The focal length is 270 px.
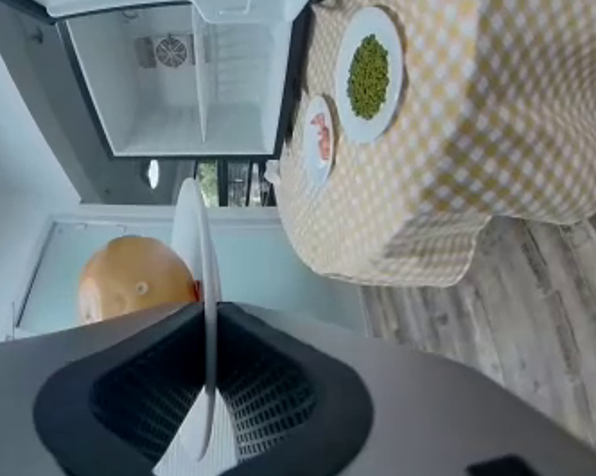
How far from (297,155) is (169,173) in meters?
4.073

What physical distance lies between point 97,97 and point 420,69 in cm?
59.8

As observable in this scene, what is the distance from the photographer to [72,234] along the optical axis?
1636 mm

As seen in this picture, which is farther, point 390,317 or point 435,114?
point 390,317

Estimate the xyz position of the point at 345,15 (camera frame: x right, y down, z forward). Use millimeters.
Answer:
(83, -285, 296)

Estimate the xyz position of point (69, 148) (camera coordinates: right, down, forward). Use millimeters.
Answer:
(-1652, -601, 1432)

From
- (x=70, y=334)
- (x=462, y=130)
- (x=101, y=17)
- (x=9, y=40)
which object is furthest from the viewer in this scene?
(x=9, y=40)

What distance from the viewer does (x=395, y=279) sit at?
0.403 metres

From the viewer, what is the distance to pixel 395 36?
222 mm

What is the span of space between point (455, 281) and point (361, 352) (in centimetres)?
42.2

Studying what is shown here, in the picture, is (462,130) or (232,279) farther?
(232,279)

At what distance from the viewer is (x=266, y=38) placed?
0.570 m

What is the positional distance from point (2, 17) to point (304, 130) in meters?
1.690

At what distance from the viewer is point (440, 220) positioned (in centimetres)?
28.9

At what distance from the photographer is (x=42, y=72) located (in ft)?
4.958

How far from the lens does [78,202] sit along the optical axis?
5.694 feet

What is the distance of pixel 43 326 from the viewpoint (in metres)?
1.320

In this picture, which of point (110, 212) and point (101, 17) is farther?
point (110, 212)

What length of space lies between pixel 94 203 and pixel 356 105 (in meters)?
2.436

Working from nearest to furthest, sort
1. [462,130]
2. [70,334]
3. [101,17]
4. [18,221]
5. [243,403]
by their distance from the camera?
[70,334] < [243,403] < [462,130] < [101,17] < [18,221]

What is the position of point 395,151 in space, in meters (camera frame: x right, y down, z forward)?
(0.101, -0.082, 0.270)

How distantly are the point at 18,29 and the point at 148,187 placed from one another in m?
3.335

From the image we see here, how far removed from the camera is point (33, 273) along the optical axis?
4.596 feet
